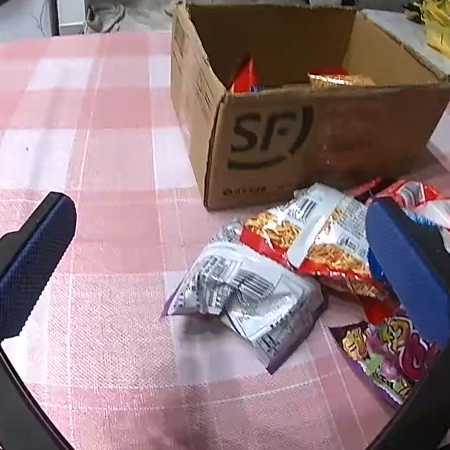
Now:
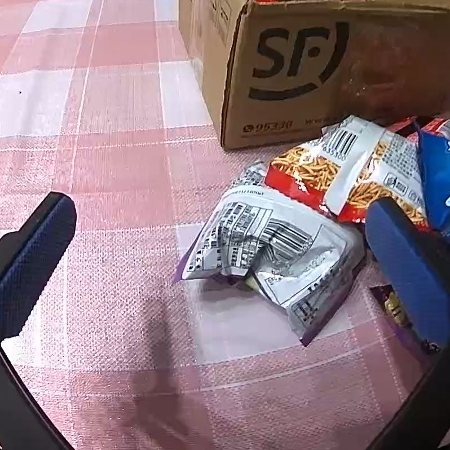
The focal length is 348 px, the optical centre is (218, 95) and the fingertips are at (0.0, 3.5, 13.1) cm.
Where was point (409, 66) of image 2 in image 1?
[373, 136]
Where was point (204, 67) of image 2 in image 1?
[191, 137]
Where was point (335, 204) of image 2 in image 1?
[296, 259]
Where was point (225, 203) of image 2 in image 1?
[204, 255]
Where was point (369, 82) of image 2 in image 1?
[337, 151]
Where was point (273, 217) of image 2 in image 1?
[242, 268]
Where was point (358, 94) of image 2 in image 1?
[328, 161]
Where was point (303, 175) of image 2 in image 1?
[270, 234]
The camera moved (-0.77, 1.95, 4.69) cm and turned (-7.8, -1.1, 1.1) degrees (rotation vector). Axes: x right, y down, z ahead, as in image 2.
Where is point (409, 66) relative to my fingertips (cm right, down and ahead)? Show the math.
Same point in image 1: (373, 136)
Lens distortion: too large to triangulate
Depth ≈ 26.9 cm
Right of the camera ≈ 16.6 cm
Down from the camera ≈ -2.5 cm
From the fingertips = (right, down, depth) − fingertips = (16.6, -2.5, 26.9) − (0.0, 3.5, 13.1) = (16.6, -6.0, 13.8) cm
Would the fingertips close on that exact spot? no
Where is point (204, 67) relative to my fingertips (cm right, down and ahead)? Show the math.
Same point in image 1: (191, 137)
Lens distortion: small
Corrected for the turn = (191, 137) rotated by (7.8, 1.1, -1.1) degrees = (198, 90)
Shift in y = 90 − 67 = 23 px
Pixels from centre = 90 − 95 = -5 px
Depth = (focal length × move down − pixels from centre × move ahead) ÷ shift = (348 × 1.95 − (-5) × 4.69) ÷ 23 = (678.6 − (-23.45)) ÷ 23 = 702.05 ÷ 23 = 30.5 cm
Right of the camera = (x − centre x) × depth ÷ focal length = (204 − 218) × 30.5 ÷ 348 = -1.2 cm
Down from the camera = (y − centre y) × depth ÷ focal length = (67 − 95) × 30.5 ÷ 348 = -2.5 cm
From the fingertips = (right, down, depth) − fingertips = (-1.2, -2.5, 30.5) − (0.0, 3.5, 13.1) = (-1.2, -6.0, 17.4) cm
Would the fingertips close on that exact spot? no
